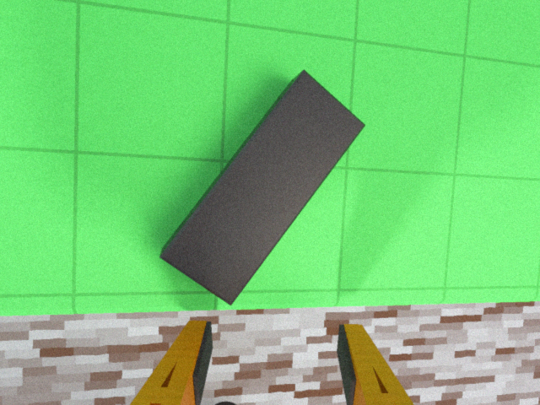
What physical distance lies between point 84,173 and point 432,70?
93 mm

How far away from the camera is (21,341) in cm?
74.9

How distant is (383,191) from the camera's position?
0.103 meters

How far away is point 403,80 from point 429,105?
0.010 metres

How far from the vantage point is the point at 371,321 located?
0.915 m

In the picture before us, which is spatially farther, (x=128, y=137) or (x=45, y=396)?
(x=45, y=396)

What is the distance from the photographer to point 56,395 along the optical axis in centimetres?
77.1

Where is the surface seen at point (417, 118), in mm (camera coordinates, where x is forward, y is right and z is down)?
(103, 40, -23)

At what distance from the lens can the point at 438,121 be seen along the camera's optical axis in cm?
10.5

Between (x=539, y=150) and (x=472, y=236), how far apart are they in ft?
0.110

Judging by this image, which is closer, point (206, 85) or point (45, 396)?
point (206, 85)

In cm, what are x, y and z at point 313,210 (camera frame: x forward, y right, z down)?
(9.9, 1.1, 0.2)

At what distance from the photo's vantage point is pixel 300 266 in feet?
0.325

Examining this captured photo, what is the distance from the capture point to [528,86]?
110 millimetres

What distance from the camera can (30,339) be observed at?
752mm

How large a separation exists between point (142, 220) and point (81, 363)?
841 mm
